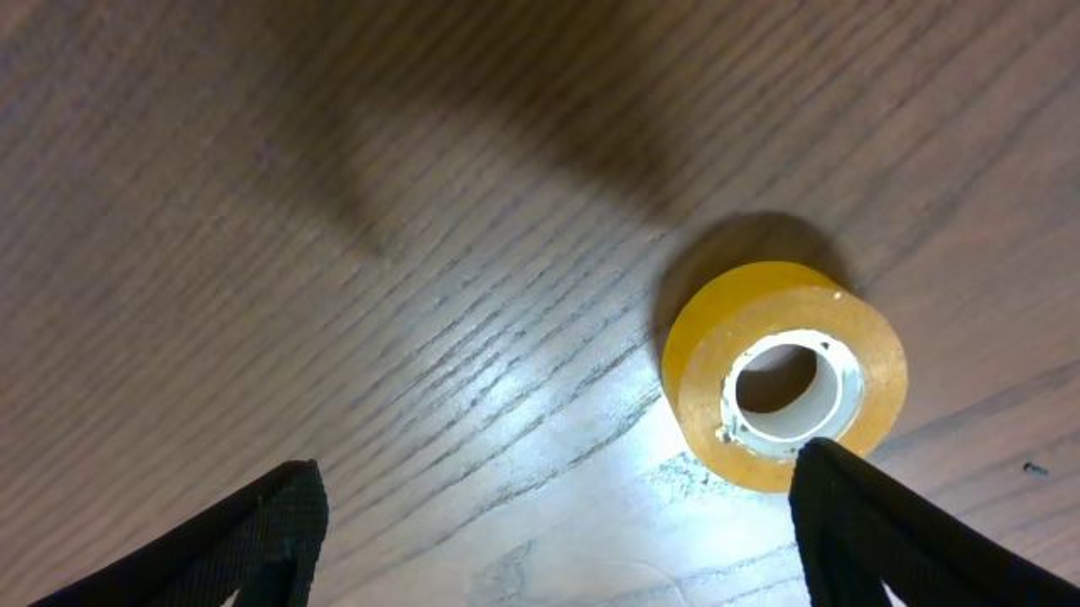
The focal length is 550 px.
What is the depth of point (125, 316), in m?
0.141
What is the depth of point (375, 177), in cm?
12.8
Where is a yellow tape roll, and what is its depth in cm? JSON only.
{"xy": [770, 306], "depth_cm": 12.1}
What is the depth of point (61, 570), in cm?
17.4
